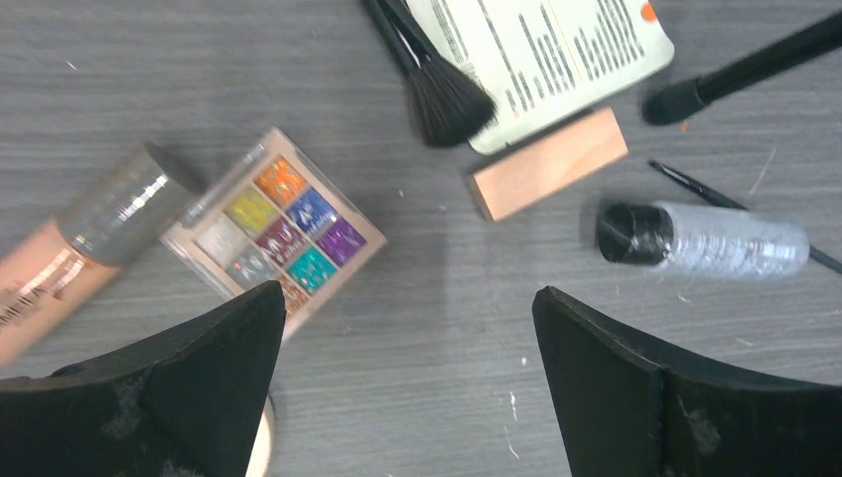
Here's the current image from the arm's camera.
Input: Imagine looking back at the camera from the far side of the scene. Would the beige tube at (54,273) be on your right or left compared to the eyeshadow palette at (278,225)?
Output: right
Input: In the camera view, which side of the eyeshadow palette at (278,225), right or left, faces toward the gripper?
Output: right
Input: As a diptych made by cutting this image in two, which panel shows the beige tube at (54,273), right or left?
Output: left
